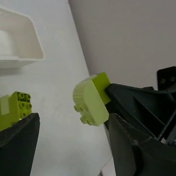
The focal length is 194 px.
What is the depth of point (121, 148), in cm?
10.7
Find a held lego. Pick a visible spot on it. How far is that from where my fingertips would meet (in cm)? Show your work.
Where the fingertips would meet: at (76, 116), depth: about 14.9 cm
Held lego: at (91, 99), depth: about 20.1 cm
Forward = object depth - fingertip depth = 20.1 - 14.9 = 5.2 cm
Right of the fingertips: about 1.4 cm
Down from the fingertips: about -1.2 cm
Distance = sqrt(forward^2 + right^2 + down^2) = sqrt(5.2^2 + 1.4^2 + (-1.2)^2) = 5.5 cm
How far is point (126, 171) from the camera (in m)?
0.10
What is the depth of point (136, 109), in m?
0.22
